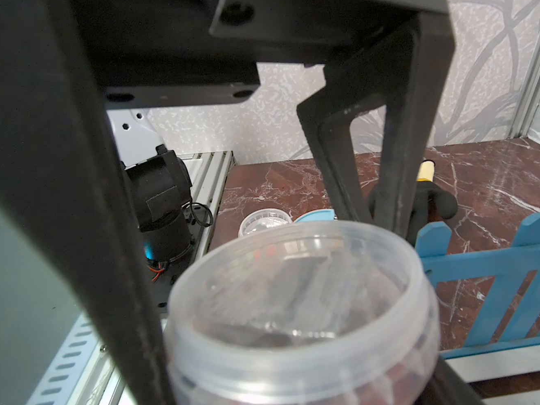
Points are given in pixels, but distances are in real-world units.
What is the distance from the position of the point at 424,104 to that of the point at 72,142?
8.3 centimetres

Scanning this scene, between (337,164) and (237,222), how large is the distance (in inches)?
14.60

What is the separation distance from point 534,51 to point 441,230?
686 millimetres

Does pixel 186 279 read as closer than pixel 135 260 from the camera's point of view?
No

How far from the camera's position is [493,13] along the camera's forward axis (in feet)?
1.63

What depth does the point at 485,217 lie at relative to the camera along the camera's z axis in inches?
15.47

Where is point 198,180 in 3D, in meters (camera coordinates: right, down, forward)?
(-0.142, -0.044, 0.595)

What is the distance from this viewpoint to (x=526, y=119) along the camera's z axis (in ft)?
1.90

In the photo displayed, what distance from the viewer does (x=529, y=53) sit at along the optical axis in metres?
0.53

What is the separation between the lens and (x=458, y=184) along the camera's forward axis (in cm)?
46.6

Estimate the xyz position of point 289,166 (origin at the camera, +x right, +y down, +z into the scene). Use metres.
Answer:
(0.045, -0.074, 0.596)

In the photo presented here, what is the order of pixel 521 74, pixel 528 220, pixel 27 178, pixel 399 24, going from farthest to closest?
pixel 521 74 > pixel 528 220 > pixel 399 24 > pixel 27 178

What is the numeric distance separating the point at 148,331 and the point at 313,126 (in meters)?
0.09

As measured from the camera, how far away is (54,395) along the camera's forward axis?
0.991ft

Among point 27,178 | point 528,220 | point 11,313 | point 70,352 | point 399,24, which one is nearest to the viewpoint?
point 27,178

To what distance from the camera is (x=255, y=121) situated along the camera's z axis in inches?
25.67

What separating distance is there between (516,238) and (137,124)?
0.36 m

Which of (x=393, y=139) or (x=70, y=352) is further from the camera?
(x=70, y=352)

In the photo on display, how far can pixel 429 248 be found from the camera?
0.559 ft

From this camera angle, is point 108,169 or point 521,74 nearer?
point 108,169

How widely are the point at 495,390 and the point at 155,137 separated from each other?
412 mm

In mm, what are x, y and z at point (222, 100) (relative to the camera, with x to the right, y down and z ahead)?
(-18, -37, 109)

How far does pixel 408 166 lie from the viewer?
8.0cm
